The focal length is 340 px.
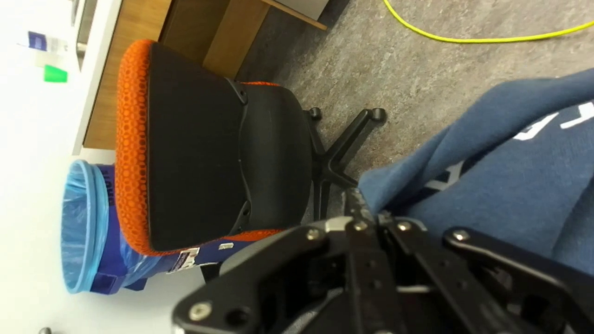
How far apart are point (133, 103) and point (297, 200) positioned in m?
0.48

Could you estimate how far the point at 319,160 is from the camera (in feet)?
4.06

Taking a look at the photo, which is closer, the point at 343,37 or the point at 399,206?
the point at 399,206

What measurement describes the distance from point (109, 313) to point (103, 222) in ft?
1.74

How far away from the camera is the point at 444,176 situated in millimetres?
157

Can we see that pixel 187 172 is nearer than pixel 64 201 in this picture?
Yes

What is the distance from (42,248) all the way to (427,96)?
158.1cm

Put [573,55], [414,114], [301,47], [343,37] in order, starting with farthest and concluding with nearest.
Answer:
1. [301,47]
2. [343,37]
3. [414,114]
4. [573,55]

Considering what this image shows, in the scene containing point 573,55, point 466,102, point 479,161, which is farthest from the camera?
point 466,102

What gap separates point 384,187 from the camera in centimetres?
15.2

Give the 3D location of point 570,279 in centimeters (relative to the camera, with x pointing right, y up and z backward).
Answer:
(7.7, -3.2, -9.6)

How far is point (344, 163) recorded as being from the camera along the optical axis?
1.30m

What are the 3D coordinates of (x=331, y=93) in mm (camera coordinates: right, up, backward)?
(134, 300, -1389)

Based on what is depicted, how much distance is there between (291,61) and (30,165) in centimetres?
119.1

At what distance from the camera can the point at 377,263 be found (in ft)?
0.32

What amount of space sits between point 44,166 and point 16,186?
0.12 metres

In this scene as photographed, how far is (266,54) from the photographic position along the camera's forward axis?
1.72 meters

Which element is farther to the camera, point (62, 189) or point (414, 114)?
point (62, 189)

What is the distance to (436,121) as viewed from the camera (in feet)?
3.54

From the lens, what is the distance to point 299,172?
36.69 inches

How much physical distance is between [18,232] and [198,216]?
3.497 ft

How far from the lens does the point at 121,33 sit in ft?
3.61

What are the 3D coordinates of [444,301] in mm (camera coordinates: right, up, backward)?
(36, -33, -84)
